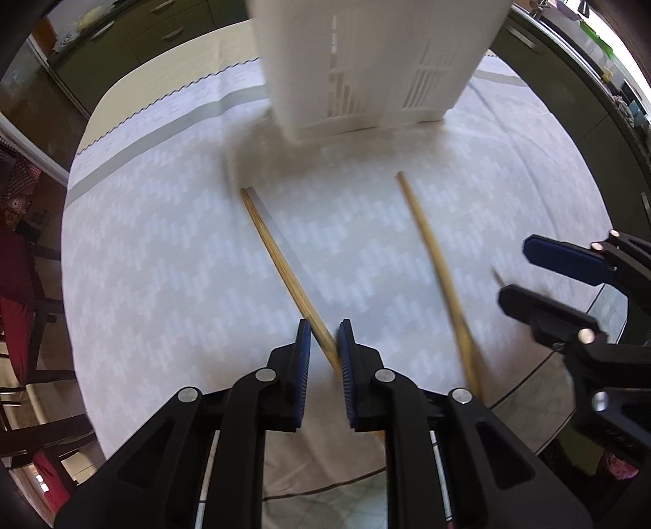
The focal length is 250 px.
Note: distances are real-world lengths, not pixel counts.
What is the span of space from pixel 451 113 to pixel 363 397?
0.725 feet

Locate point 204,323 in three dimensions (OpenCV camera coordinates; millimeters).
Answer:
(-68, 32, 129)

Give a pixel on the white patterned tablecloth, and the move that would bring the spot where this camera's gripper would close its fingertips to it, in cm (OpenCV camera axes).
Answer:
(163, 285), offset (-9.9, -2.3, 0.2)

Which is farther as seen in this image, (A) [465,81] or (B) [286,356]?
(A) [465,81]

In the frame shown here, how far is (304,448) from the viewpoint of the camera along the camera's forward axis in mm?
115

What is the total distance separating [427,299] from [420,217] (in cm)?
5.0

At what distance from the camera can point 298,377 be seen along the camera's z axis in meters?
0.08

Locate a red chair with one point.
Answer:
[20, 285]

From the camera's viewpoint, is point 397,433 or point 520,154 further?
point 520,154

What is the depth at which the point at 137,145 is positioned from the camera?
157 mm

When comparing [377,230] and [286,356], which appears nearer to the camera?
[286,356]

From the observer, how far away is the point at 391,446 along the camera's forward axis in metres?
0.05

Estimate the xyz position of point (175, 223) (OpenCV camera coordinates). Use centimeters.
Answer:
(-9.6, -2.8, 14.1)

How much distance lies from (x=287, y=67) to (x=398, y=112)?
88mm

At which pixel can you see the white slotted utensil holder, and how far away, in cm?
(374, 61), 9.4 cm

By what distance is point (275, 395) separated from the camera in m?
0.07

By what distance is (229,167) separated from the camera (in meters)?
0.15

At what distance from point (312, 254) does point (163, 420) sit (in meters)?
0.11

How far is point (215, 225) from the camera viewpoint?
141mm

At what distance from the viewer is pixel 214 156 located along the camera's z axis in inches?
5.98
